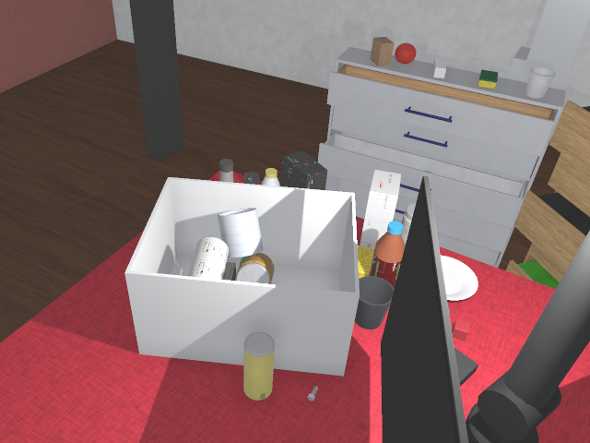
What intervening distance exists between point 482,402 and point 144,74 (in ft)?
7.193

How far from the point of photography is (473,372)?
105.5cm

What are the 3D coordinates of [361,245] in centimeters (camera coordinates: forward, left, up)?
(131.5, -16.2, -5.7)

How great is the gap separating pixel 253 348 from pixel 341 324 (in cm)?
16.2

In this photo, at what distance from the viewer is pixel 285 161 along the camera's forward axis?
1.317m

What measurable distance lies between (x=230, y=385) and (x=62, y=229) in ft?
5.380

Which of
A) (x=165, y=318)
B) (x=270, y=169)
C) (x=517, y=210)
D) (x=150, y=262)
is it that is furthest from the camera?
(x=517, y=210)

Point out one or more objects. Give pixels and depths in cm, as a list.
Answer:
- mug (241, 232): 106.0 cm
- box (380, 207): 123.7 cm
- can (258, 365): 91.0 cm
- cup (374, 294): 115.1 cm

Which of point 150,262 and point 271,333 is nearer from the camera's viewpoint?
point 271,333

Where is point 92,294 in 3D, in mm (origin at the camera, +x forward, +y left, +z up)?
(1150, 444, -161)

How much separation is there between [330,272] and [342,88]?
1020 millimetres

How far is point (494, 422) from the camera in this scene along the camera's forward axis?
34.67 inches

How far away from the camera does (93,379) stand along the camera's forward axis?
3.227 ft

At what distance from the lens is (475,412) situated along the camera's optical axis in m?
0.954

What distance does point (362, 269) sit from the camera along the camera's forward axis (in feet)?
4.048

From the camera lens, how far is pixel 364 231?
128.8cm

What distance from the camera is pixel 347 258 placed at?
1.103 metres

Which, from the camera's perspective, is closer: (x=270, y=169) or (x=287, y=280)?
(x=287, y=280)
